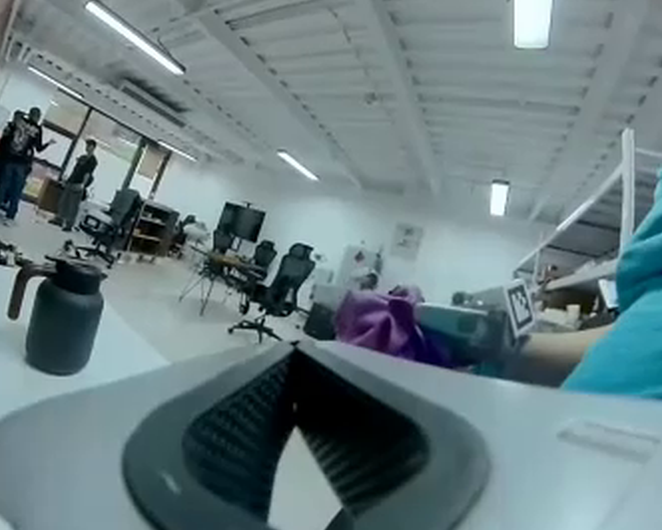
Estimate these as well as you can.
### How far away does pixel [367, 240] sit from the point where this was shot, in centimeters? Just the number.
496.4

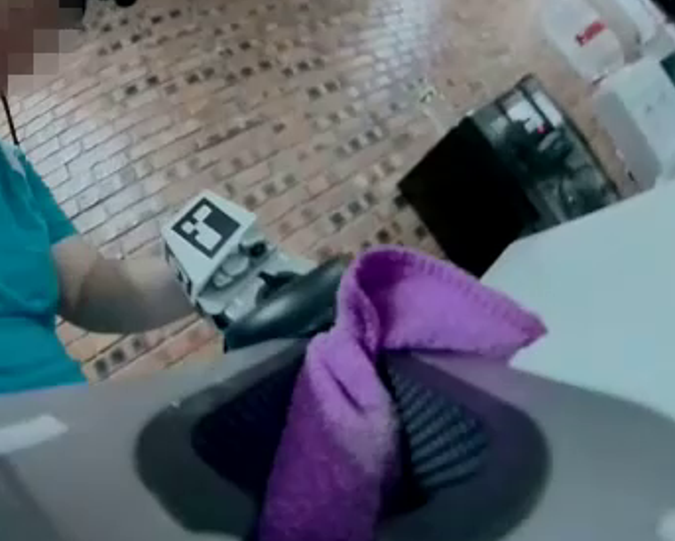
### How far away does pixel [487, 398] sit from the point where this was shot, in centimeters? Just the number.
7.4

